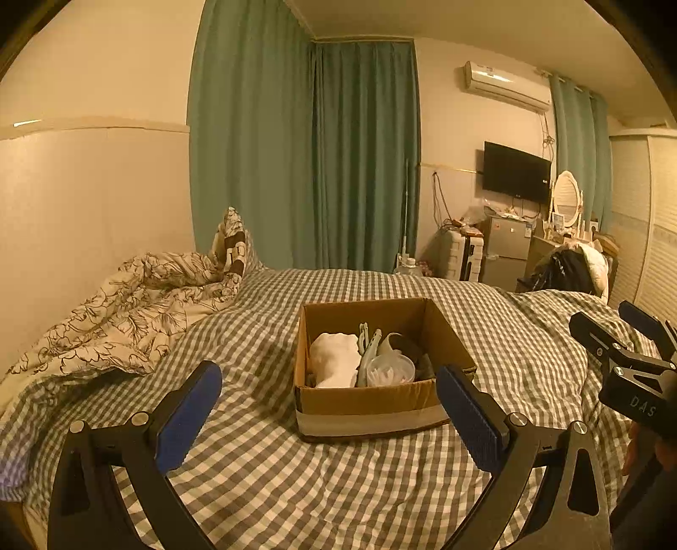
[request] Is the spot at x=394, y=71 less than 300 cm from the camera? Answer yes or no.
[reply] yes
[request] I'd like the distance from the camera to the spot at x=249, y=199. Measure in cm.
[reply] 120.0 cm
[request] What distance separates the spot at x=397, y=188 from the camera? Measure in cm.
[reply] 212.6 cm
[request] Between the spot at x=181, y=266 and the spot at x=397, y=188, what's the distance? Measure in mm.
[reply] 2008 mm
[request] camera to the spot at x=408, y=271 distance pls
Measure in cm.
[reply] 171.0 cm
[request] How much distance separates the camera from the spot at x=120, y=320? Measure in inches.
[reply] 16.4 in
